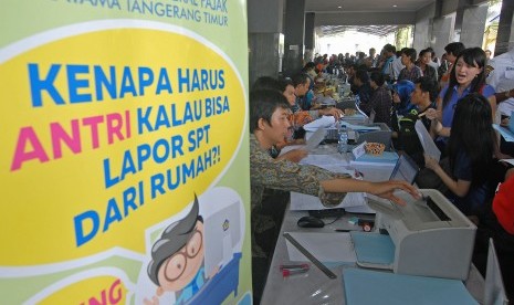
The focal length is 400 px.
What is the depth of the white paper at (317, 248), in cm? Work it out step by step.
Edge pixels: (286, 247), (352, 247)
Actual size across the line of sight ≈ 24.9 cm
Size in the image = 352 - 286 = 66 px
Distance = focal length * actual size / size in the image = 400 * 24.9 / 66 = 150.9 cm
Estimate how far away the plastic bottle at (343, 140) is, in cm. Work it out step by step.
Edge pixels: (343, 124), (342, 153)
Actual size across the line of sight ≈ 21.7 cm
Size in the image = sqrt((343 - 342)^2 + (153 - 124)^2) = 29 px
Distance = focal length * actual size / size in the image = 400 * 21.7 / 29 = 299.3 cm
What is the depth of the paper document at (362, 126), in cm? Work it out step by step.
Edge pixels: (340, 123), (380, 128)
Actual size across the line of sight ≈ 34.8 cm
Size in the image = sqrt((380 - 340)^2 + (128 - 123)^2) = 40 px
Distance = focal length * actual size / size in the image = 400 * 34.8 / 40 = 348.0 cm
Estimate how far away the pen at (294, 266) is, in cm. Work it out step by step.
Edge pixels: (279, 266), (309, 266)
Actual size across the line of sight ≈ 10.1 cm
Size in the image = 309 - 279 = 30 px
Distance = focal length * actual size / size in the image = 400 * 10.1 / 30 = 134.7 cm
